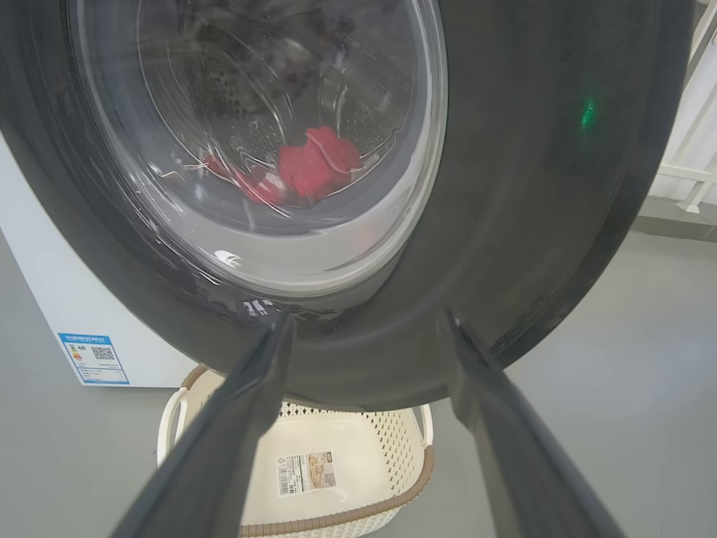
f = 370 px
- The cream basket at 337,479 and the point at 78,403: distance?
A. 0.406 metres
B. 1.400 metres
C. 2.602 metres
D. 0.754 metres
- A. 0.406 metres
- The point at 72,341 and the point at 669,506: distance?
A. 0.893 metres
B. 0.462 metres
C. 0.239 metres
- A. 0.893 metres
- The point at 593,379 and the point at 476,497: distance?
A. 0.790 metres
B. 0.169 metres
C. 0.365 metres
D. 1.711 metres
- C. 0.365 metres
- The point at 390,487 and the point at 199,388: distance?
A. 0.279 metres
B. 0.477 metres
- A. 0.279 metres
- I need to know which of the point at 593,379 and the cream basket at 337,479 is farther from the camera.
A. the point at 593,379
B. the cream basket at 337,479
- A. the point at 593,379
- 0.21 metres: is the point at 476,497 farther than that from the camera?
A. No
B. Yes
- B. Yes
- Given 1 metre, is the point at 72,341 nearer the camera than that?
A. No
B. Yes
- B. Yes
